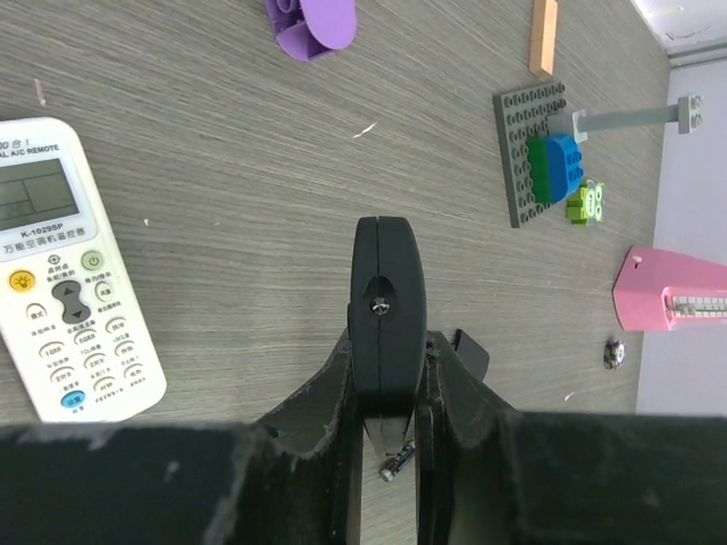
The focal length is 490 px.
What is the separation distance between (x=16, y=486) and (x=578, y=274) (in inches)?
25.07

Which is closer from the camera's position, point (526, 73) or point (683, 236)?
point (526, 73)

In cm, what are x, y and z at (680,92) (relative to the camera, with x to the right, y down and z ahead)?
(56.4, -32.1, 81.9)

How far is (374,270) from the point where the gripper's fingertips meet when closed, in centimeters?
6.0

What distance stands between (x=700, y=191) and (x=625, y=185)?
0.213 metres

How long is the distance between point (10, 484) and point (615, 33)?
2.540ft

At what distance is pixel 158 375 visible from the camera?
0.784ft

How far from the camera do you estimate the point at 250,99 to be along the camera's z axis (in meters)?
0.283

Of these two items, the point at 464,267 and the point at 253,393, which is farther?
the point at 464,267

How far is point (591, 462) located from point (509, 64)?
494mm

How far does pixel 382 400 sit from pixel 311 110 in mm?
256

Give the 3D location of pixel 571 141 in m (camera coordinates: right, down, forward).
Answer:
(0.205, -0.129, 0.466)

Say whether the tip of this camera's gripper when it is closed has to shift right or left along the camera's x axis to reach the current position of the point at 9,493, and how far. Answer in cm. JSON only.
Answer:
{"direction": "left", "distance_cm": 3.3}

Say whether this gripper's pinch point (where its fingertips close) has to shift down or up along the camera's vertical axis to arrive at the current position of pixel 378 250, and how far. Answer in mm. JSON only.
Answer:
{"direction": "up", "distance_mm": 23}

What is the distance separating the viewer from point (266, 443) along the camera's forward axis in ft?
0.133

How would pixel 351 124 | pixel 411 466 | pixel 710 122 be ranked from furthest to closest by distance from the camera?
pixel 710 122 > pixel 411 466 > pixel 351 124

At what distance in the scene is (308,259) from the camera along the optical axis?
0.318m

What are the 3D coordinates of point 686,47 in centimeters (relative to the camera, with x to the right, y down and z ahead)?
(55.7, -38.9, 79.3)

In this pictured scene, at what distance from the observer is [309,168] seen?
1.027 ft

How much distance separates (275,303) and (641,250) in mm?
623

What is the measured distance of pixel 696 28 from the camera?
750mm

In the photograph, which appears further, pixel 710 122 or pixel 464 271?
pixel 710 122

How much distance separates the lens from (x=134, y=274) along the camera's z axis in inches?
9.81

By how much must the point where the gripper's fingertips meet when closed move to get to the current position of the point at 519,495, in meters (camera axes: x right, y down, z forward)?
(0.000, -0.004, -0.117)

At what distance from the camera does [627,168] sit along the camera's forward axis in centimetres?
68.8

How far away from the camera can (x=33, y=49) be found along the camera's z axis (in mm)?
217

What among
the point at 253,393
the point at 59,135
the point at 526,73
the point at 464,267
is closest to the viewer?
the point at 59,135
